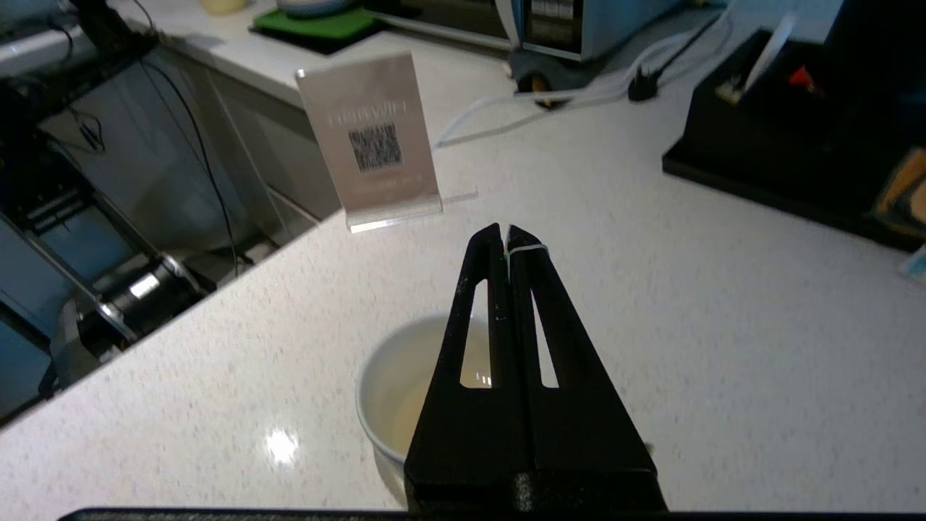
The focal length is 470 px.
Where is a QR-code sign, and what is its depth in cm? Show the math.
Pixel: (374, 142)
Edges: (353, 151), (398, 142)
Size in the image = sqrt((398 - 353)^2 + (151 - 142)^2) = 46 px
Real size: about 4.1 cm
Distance = focal length * real size / size in the image = 470 * 4.1 / 46 = 41.9 cm
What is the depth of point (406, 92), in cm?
39.5
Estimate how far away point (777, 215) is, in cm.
41.6
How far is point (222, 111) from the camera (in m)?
1.126
